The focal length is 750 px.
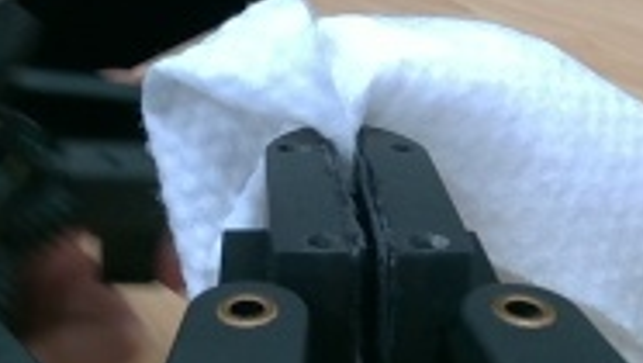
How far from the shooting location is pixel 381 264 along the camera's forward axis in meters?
0.079

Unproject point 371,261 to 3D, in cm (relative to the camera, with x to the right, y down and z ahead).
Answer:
(0.5, 0.9, 8.4)

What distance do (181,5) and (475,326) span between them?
3.371ft

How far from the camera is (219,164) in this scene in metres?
0.107

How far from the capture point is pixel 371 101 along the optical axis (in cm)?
11.3

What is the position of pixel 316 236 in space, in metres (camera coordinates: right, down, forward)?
(-0.001, 0.006, 0.079)

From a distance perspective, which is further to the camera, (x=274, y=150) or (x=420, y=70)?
(x=420, y=70)

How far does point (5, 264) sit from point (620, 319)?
0.112 metres

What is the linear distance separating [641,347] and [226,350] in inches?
3.32

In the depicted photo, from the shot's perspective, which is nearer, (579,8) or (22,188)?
(22,188)

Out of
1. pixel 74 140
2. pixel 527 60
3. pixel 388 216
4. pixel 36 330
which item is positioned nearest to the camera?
pixel 388 216

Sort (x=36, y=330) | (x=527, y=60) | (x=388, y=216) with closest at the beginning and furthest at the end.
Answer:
(x=388, y=216)
(x=527, y=60)
(x=36, y=330)

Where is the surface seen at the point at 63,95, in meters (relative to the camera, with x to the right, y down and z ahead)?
(-0.058, -0.020, 0.166)

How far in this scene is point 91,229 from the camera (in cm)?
16.7

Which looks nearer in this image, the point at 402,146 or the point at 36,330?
the point at 402,146

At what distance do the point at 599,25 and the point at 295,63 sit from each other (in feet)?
1.157

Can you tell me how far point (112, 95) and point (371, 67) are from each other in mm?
80

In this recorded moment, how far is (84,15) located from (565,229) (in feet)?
3.028

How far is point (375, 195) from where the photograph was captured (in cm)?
8.8

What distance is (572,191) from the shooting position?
12.4 cm

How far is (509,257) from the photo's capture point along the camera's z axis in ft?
0.406

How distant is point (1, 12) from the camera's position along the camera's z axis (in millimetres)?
126

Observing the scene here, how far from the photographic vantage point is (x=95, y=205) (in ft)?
0.528
